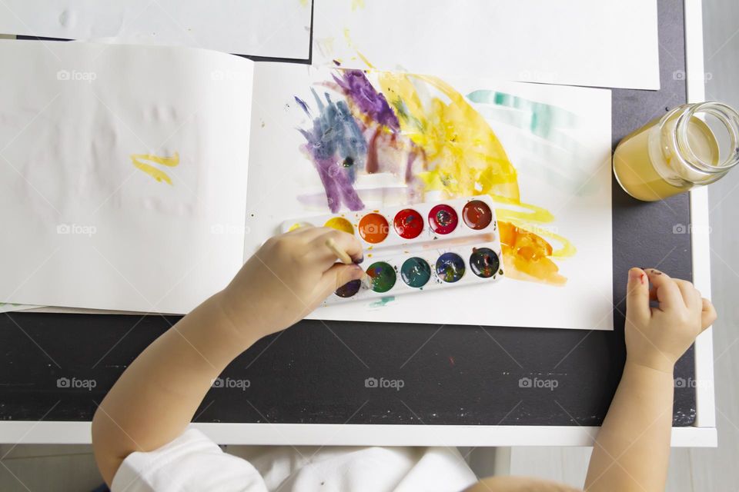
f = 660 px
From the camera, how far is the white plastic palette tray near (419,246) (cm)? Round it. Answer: Around 55 cm.
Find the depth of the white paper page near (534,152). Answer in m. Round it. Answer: Looks like 0.57 m.
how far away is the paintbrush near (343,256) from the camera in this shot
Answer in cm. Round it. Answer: It's roughly 44 cm from the lens.
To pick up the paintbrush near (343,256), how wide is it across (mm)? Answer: Around 6 mm, I'd say.
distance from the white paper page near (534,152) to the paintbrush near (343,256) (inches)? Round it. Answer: Around 9 in.
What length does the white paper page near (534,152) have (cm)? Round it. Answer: It's 31 cm long.
